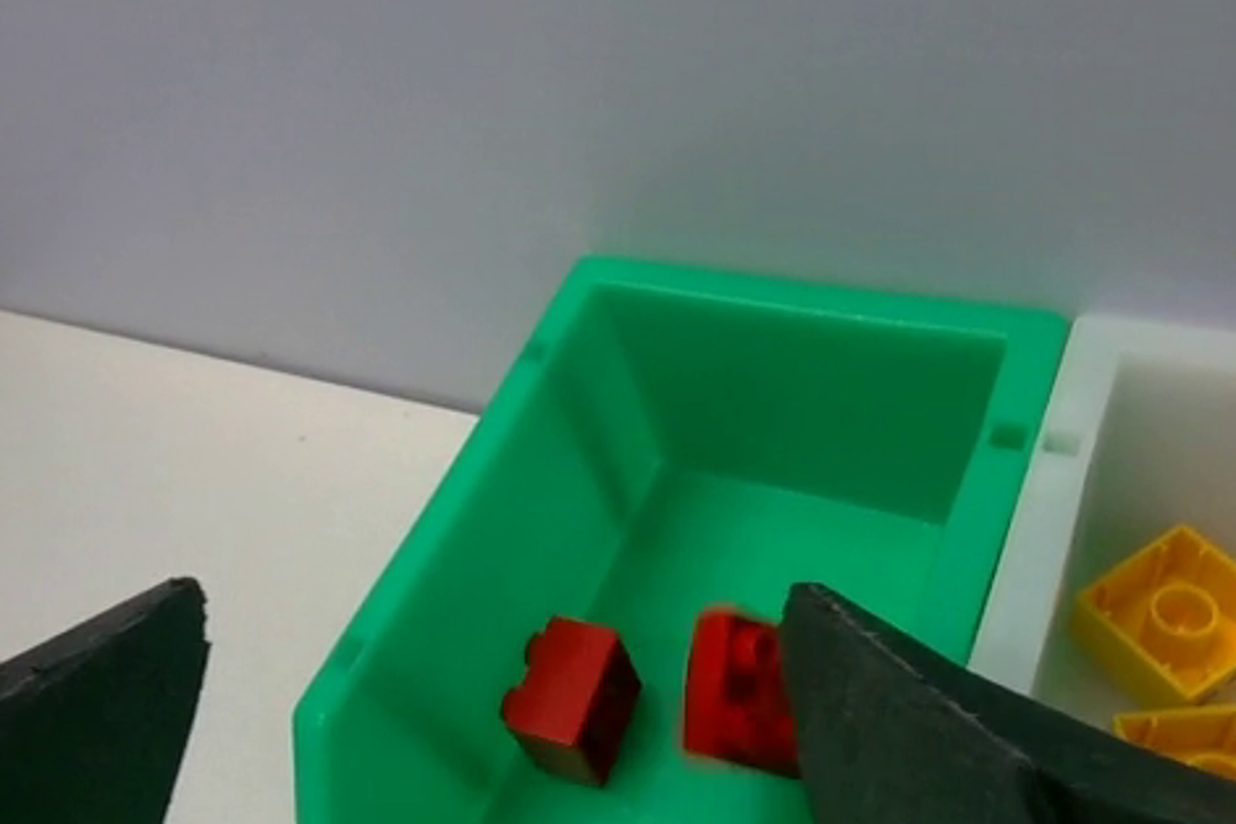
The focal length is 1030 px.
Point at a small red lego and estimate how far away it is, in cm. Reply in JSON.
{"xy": [570, 707], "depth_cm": 24.9}
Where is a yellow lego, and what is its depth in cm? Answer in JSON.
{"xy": [1176, 623], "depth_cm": 23.0}
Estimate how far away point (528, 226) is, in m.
0.281
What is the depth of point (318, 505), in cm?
36.3
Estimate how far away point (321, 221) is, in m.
0.325
